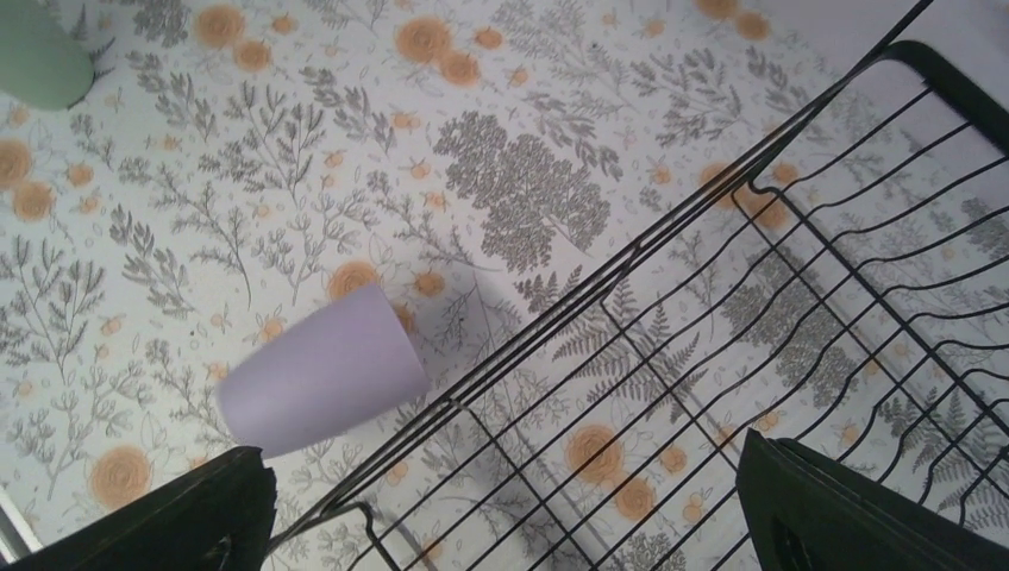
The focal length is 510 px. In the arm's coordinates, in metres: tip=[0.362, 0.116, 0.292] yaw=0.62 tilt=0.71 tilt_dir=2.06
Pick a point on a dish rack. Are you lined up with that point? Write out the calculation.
Dish rack: at (846, 321)
Where the gripper would land if lowered vertically: (481, 438)
Gap right in the picture ≈ 0.286 m
Gap up in the picture ≈ 0.087 m
Picture right, in the arm's axes = (cos(yaw), sin(yaw)) = (cos(0.62), sin(0.62)) = (0.814, 0.581)
Picture up, in the arm's axes = (-sin(yaw), cos(yaw)) = (-0.581, 0.814)
Move = gap right * picture right + gap up * picture up = 0.286 * (0.814, 0.581) + 0.087 * (-0.581, 0.814) = (0.182, 0.237) m
Goal = tip + move = (0.362, 0.116) + (0.182, 0.237) = (0.544, 0.353) m
Length of the move = sqrt(0.182^2 + 0.237^2) = 0.299 m
Lined up (within 0.02 m)? 0.299 >= 0.02, so no
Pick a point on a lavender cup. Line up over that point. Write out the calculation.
Lavender cup: at (338, 371)
Where the gripper would land if lowered vertically: (481, 438)
Gap right in the picture ≈ -0.079 m
Gap up in the picture ≈ 0.037 m
Picture right, in the arm's axes = (cos(yaw), sin(yaw)) = (cos(0.62), sin(0.62)) = (0.814, 0.581)
Picture up, in the arm's axes = (-sin(yaw), cos(yaw)) = (-0.581, 0.814)
Move = gap right * picture right + gap up * picture up = -0.079 * (0.814, 0.581) + 0.037 * (-0.581, 0.814) = (-0.086, -0.016) m
Goal = tip + move = (0.362, 0.116) + (-0.086, -0.016) = (0.276, 0.100) m
Length of the move = sqrt((-0.086)^2 + (-0.016)^2) = 0.087 m
Lined up already (within 0.02 m)? 0.087 >= 0.02, so no
